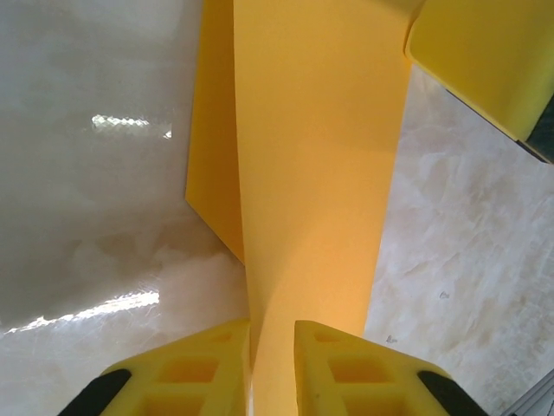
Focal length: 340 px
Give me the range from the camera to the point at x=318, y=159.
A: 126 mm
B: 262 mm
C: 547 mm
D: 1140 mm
A
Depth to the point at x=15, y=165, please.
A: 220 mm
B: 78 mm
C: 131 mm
B
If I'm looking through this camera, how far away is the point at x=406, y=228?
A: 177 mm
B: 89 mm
A
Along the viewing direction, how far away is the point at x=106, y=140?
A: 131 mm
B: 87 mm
B
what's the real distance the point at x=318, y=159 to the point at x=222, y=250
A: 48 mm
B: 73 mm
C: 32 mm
A
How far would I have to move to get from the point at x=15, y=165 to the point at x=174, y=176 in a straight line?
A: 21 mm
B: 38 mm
B
